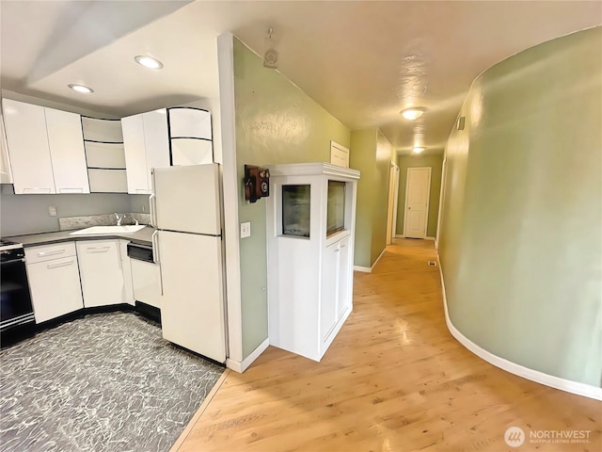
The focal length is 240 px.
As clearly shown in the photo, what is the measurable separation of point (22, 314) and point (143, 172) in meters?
1.80

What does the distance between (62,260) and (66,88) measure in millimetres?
1795

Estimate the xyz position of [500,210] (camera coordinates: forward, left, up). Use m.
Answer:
(2.00, -1.66, 0.13)

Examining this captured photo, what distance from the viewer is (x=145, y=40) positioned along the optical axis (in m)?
1.67

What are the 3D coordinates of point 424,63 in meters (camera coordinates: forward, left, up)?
(2.03, -1.05, 1.37)

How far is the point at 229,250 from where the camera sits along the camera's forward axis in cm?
184

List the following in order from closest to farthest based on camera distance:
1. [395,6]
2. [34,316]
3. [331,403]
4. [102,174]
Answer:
[395,6] → [331,403] → [34,316] → [102,174]

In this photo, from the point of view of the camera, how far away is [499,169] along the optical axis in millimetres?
1996

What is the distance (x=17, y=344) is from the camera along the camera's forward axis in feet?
7.43

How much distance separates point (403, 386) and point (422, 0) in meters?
2.51

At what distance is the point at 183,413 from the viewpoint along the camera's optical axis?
1.59 m

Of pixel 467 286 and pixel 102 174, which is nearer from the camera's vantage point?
pixel 467 286

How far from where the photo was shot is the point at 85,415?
157 centimetres

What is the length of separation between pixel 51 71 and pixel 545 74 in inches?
157

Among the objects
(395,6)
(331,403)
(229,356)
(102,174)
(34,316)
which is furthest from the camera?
(102,174)

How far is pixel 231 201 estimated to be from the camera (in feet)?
5.81

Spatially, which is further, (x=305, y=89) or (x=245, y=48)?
(x=305, y=89)

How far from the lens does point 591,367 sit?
172 centimetres

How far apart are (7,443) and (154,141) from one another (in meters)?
2.65

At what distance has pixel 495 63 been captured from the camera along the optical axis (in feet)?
6.61

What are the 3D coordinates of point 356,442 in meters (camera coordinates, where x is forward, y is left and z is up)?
(1.41, -0.33, -1.27)

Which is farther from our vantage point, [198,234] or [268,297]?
[268,297]

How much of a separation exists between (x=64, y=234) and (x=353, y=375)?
334 centimetres
